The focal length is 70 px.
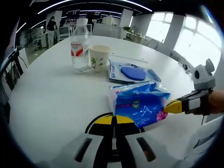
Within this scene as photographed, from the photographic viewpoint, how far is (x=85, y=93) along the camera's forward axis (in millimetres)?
185

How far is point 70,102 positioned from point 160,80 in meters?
0.322

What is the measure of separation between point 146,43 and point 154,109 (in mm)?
3466

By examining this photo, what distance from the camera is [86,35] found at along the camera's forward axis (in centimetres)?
16.5

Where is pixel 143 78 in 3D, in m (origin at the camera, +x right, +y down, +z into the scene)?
(0.111, -0.019, 0.268)

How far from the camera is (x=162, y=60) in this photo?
61.0cm

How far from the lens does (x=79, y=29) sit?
5.62 inches

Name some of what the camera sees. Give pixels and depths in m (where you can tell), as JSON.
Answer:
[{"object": "desk", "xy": [52, 91], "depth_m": 0.159}, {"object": "flat clear packet", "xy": [131, 73]}, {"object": "water bottle", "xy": [80, 45]}, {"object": "paper cup", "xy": [98, 58], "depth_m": 0.213}, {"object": "blue snack bag", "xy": [140, 103], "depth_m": 0.131}]

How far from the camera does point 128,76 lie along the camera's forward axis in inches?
10.12

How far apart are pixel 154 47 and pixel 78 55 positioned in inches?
73.29

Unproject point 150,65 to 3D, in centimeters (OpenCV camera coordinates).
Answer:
(22.3, -10.9, 41.0)

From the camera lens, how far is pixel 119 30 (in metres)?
0.941

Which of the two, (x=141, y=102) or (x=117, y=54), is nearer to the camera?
(x=141, y=102)

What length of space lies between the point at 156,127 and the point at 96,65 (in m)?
0.259

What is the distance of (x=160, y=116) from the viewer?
0.139 metres

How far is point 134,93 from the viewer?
13.0 cm

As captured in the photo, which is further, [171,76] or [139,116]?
[171,76]

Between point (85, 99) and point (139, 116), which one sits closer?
point (139, 116)
